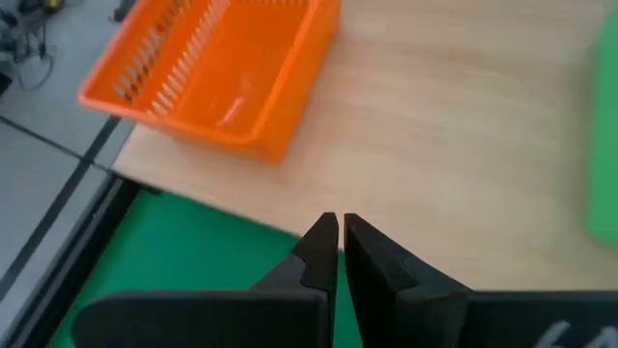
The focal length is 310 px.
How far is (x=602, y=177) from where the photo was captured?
0.152 metres

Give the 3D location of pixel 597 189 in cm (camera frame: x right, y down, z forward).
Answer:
(13.9, 0.6, 15.1)

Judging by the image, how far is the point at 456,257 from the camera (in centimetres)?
15.1

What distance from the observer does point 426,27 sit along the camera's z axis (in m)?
0.209

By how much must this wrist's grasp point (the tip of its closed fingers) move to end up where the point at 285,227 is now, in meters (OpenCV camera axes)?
(-0.024, 0.009, 0.063)

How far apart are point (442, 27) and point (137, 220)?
266 mm

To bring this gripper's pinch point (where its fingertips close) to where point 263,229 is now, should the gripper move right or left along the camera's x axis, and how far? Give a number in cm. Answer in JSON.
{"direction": "left", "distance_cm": 4.5}

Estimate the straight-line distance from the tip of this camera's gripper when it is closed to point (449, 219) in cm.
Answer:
7.7

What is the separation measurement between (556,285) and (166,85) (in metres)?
0.245

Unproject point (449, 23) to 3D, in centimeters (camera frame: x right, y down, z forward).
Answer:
(9.2, -10.2, 20.6)

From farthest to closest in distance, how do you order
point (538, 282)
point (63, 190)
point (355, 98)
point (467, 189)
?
point (63, 190)
point (355, 98)
point (467, 189)
point (538, 282)

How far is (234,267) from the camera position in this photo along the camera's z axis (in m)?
0.218

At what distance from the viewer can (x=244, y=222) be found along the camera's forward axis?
9.03 inches

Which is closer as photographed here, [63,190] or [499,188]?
[499,188]

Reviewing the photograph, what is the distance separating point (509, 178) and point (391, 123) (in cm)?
6.9

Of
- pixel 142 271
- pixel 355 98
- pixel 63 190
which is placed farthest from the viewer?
pixel 63 190

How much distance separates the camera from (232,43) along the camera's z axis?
0.233 meters

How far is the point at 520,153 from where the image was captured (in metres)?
0.165

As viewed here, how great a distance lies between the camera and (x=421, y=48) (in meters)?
0.202

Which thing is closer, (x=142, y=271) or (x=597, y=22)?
(x=597, y=22)

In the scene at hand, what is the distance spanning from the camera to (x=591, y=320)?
35mm

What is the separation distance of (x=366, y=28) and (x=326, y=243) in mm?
186

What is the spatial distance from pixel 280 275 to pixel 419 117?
0.149m

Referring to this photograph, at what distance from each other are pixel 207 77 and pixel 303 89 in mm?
80

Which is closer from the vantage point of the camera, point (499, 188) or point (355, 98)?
point (499, 188)

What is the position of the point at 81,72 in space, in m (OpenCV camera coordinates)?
(-1.162, -0.530, 1.563)

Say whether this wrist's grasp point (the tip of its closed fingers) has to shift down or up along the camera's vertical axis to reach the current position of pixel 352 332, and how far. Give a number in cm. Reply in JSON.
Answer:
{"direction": "down", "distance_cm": 7.4}
